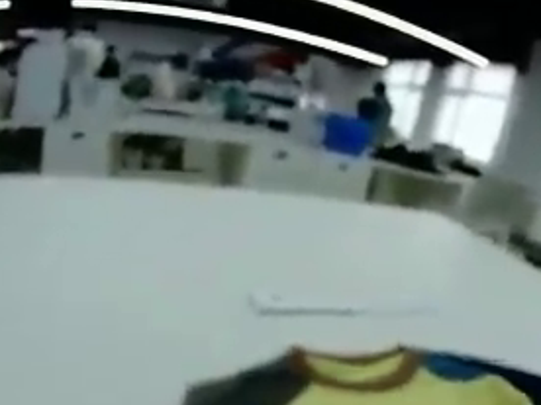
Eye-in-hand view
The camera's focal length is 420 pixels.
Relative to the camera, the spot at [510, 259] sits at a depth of 0.878 m.
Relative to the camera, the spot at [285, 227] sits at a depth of 0.783 m.
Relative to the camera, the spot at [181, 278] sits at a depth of 0.501 m.
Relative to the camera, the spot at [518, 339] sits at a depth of 0.461 m.
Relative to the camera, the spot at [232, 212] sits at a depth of 0.823 m.
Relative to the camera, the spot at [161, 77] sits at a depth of 5.613 m.
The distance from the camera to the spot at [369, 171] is 2.532 m.
